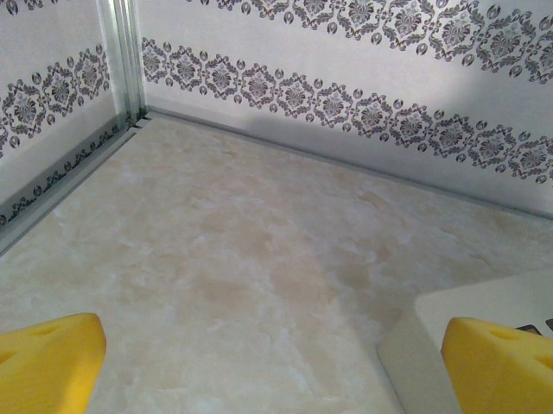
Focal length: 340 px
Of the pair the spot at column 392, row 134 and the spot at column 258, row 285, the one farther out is the spot at column 392, row 134.
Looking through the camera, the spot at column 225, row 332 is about three hundred fourteen millimetres away.
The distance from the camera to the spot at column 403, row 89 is four hundred seventy-four millimetres.
